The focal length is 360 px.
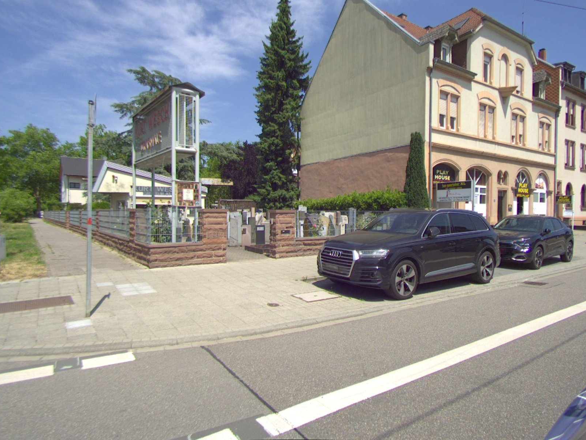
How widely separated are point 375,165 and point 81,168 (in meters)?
60.6

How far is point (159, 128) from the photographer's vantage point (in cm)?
1046

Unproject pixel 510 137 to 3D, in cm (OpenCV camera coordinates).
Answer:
(1464, -533, 2430)

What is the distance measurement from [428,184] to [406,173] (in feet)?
5.13

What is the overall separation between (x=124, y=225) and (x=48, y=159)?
3109 inches

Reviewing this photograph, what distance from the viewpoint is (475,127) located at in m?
22.1

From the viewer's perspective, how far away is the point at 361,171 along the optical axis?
23.9m

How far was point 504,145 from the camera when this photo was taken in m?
23.9

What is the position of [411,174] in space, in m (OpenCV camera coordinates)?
(6.31, -2.32, 19.19)

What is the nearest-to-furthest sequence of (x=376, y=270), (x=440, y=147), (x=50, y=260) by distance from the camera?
(x=376, y=270), (x=50, y=260), (x=440, y=147)

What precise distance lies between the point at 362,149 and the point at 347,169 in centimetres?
181

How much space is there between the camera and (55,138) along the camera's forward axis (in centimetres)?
7742

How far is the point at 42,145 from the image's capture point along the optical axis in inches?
2982

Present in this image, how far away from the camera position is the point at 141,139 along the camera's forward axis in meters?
12.0

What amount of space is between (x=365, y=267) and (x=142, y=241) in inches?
236

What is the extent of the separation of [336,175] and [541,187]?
15.7 meters

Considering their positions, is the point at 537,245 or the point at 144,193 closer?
the point at 537,245

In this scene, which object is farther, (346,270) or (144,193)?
(144,193)

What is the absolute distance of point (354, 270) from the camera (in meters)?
6.69

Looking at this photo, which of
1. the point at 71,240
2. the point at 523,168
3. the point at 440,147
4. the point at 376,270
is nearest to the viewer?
the point at 376,270

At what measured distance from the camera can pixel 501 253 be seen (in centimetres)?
891

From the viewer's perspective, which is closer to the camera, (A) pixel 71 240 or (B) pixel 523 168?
(A) pixel 71 240

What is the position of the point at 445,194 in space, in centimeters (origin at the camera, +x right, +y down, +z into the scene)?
(809, -131, 1918)
